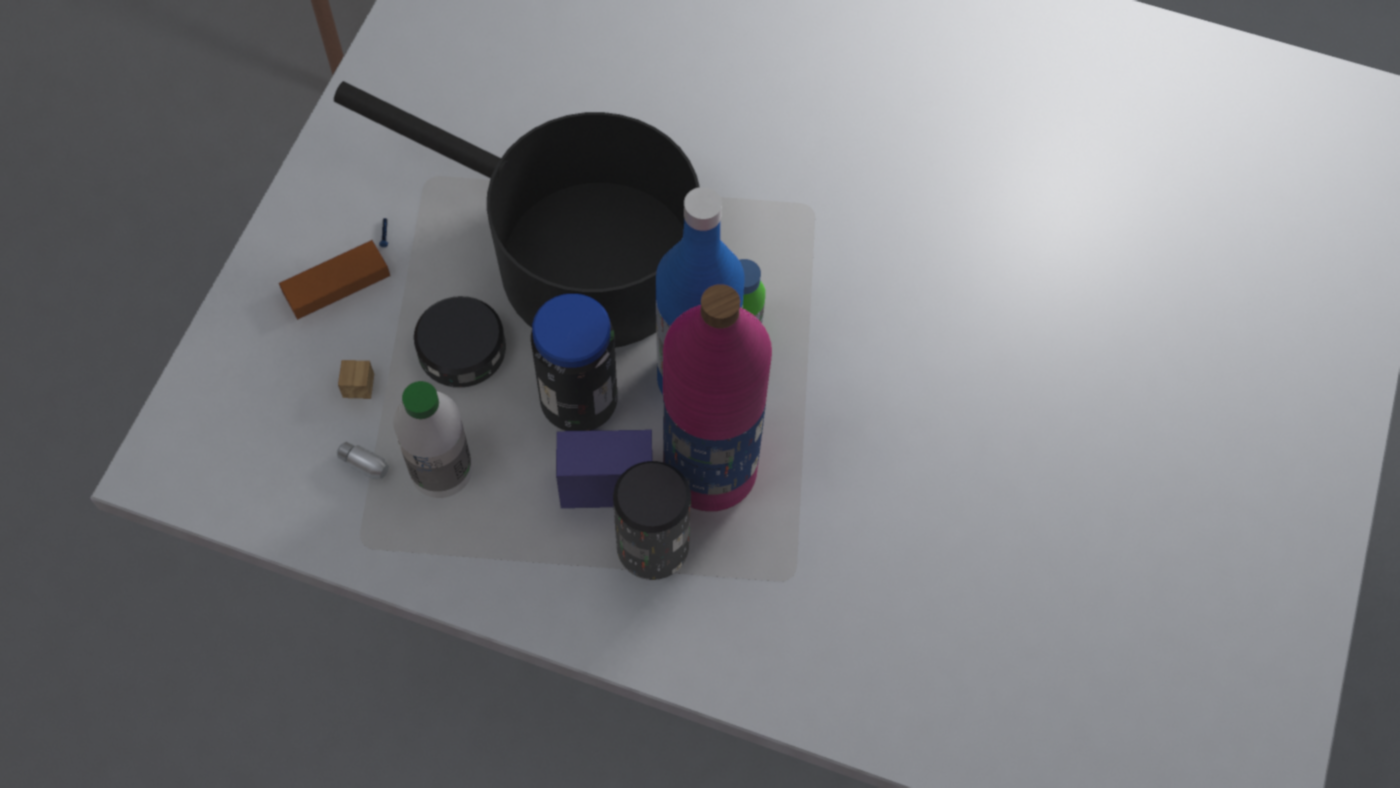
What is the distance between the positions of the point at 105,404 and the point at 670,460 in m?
1.44

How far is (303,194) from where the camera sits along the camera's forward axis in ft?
5.40

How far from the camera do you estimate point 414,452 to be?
1.42 metres

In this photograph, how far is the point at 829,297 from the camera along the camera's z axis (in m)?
1.60

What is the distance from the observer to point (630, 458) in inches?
56.68

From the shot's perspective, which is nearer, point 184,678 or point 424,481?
point 424,481

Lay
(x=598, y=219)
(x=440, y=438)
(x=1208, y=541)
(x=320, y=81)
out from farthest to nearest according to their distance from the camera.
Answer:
(x=320, y=81)
(x=598, y=219)
(x=1208, y=541)
(x=440, y=438)

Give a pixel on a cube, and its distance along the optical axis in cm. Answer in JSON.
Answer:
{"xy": [356, 379], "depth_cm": 152.4}

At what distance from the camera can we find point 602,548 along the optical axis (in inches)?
58.31

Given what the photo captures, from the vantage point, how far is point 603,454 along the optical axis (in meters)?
1.44

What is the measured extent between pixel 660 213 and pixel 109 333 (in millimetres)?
1336

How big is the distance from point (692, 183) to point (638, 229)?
10.9 cm

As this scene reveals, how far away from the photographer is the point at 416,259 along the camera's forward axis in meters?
1.61

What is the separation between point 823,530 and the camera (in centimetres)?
149.4

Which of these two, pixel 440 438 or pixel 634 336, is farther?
pixel 634 336

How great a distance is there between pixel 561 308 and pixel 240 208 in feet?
4.83

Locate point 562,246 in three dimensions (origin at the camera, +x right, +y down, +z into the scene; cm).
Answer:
(-13.7, -14.7, 162.0)

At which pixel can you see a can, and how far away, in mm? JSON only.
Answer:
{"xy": [460, 341], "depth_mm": 1535}

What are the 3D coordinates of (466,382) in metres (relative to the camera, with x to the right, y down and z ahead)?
(-0.221, -0.011, 1.539)
